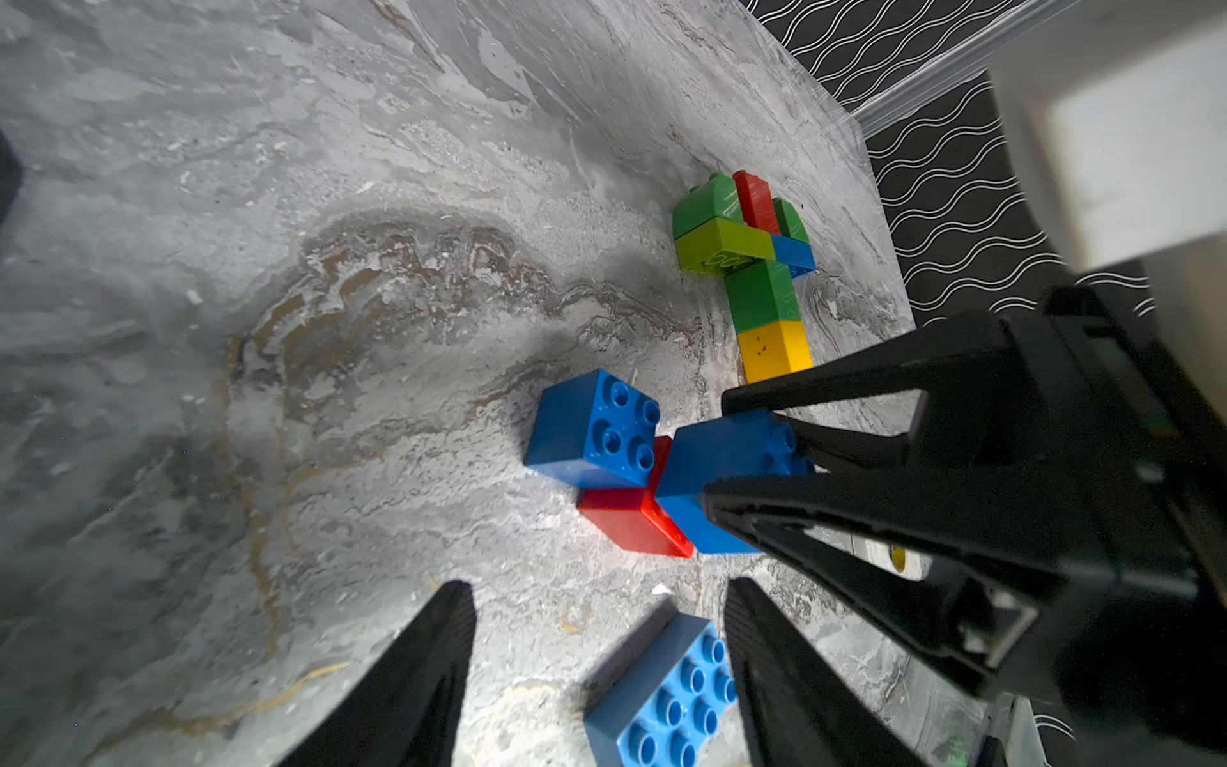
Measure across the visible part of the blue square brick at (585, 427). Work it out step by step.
Real size ~ 4.7 cm
Endpoints: (536, 415), (653, 445)
Size in the image = sqrt((653 - 536)**2 + (445 - 415)**2) = 121 px
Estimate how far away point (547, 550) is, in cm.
16.6
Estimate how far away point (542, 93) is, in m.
0.221
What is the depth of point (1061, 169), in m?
0.073
